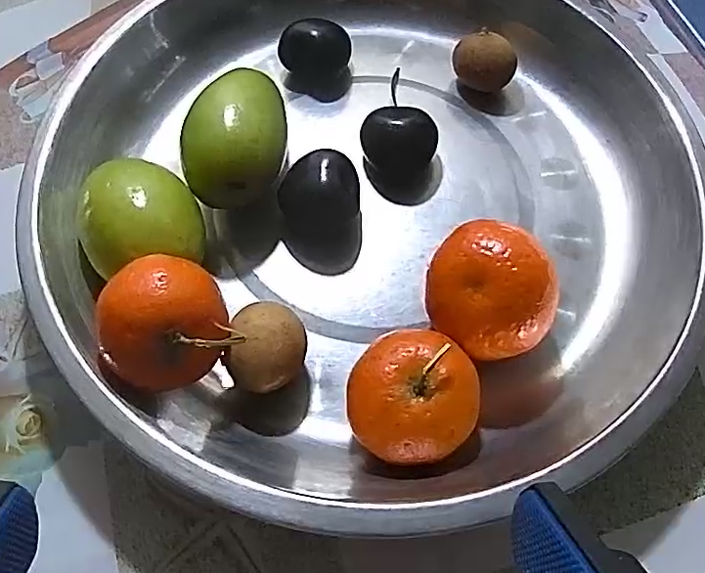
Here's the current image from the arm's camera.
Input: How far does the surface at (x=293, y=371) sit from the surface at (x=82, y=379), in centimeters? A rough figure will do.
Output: 6
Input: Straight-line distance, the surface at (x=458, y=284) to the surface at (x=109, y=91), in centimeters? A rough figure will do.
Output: 15
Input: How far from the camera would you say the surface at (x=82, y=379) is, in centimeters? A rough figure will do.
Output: 15
